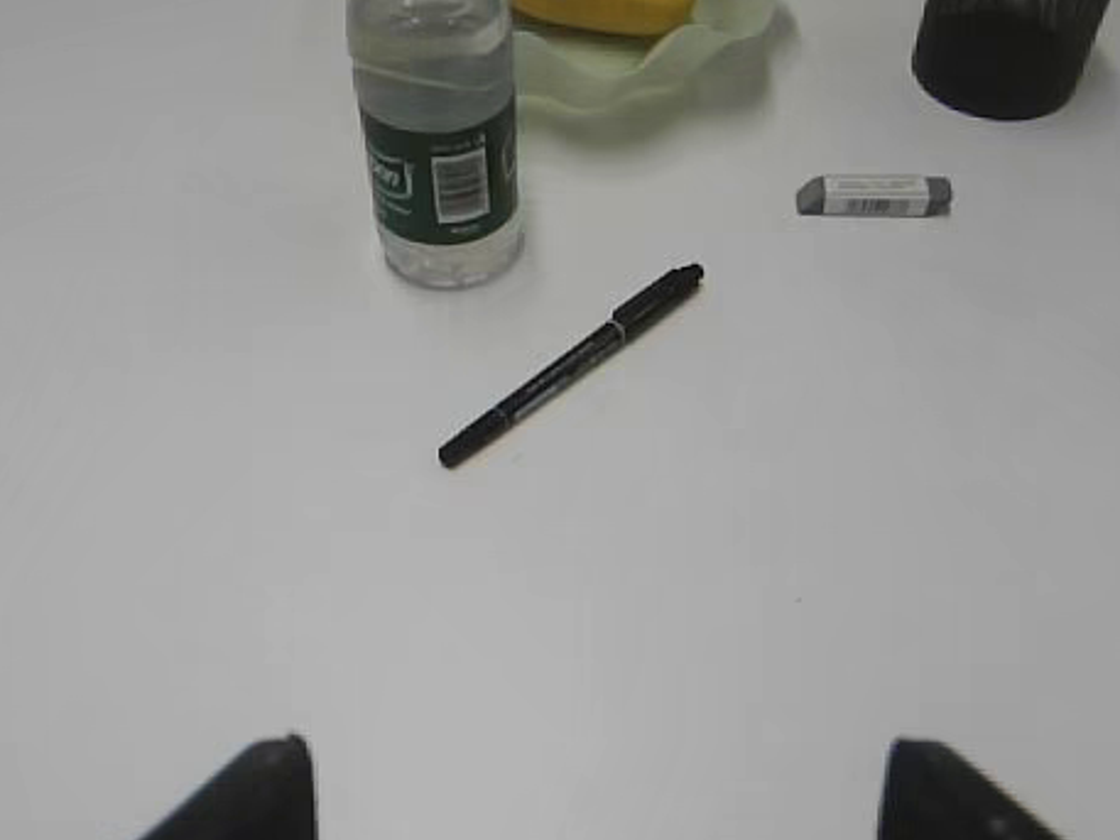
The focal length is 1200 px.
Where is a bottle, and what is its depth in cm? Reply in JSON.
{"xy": [427, 18], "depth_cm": 41.5}
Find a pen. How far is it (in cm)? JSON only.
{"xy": [677, 282], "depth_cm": 48.8}
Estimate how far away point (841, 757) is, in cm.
37.7
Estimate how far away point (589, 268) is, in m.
0.506
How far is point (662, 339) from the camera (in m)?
0.483
